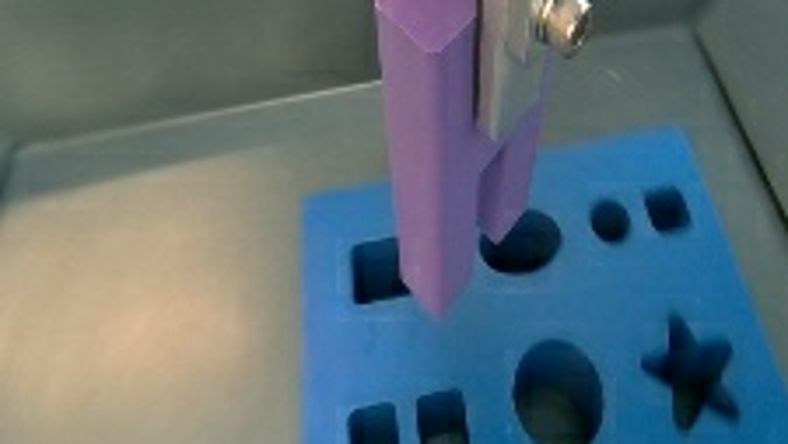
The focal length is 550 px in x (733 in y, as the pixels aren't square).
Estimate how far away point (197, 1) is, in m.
0.376
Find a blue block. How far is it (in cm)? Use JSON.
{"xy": [604, 428], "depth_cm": 25.0}
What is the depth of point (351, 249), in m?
0.300
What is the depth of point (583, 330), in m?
0.272
